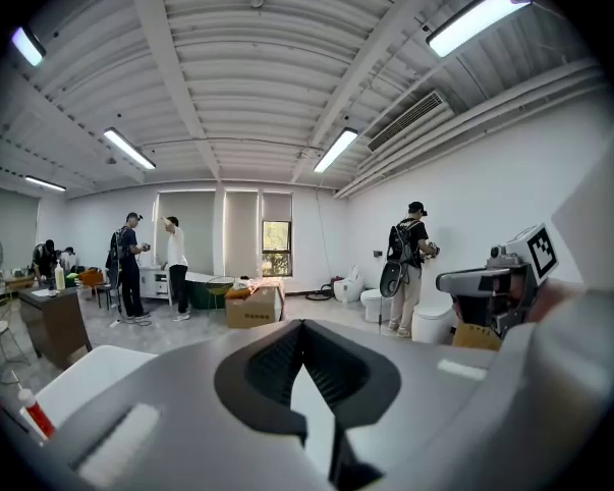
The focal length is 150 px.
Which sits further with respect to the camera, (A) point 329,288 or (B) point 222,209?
(A) point 329,288

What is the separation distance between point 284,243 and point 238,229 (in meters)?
1.214

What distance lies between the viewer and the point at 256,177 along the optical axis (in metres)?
3.304

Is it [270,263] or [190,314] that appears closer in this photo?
[190,314]

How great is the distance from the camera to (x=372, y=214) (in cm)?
340.1

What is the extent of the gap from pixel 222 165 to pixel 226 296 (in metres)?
2.772

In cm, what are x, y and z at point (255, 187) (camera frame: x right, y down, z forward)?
(-130.2, -145.3, 360.3)

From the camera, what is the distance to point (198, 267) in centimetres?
312.8

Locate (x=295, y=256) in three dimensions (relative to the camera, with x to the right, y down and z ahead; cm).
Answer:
(-28.5, 27.2, 385.3)

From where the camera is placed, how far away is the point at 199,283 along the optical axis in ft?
8.046

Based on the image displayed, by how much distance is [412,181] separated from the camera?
2345 millimetres

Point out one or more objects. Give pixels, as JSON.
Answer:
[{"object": "red bottle", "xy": [35, 413]}]

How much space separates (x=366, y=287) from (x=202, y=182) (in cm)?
477.3

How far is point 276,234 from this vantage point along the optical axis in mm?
3921

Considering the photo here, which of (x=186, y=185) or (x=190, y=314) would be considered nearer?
(x=190, y=314)

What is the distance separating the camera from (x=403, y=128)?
5.154 ft

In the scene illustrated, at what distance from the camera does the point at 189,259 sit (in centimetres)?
307.3

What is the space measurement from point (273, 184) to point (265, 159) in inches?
37.02
